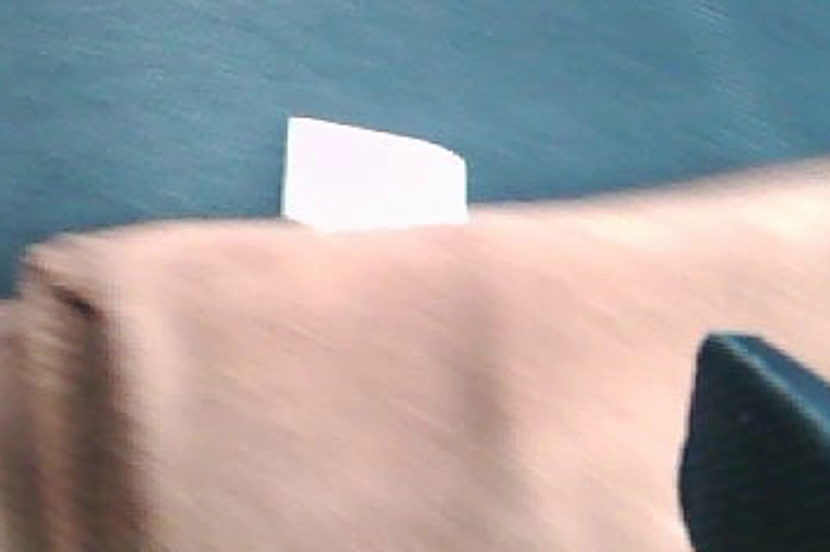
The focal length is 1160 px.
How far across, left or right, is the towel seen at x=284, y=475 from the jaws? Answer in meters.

0.003 meters to the left

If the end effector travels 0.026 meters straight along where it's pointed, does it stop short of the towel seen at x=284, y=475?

Yep

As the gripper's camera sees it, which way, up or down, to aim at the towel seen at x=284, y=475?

Down

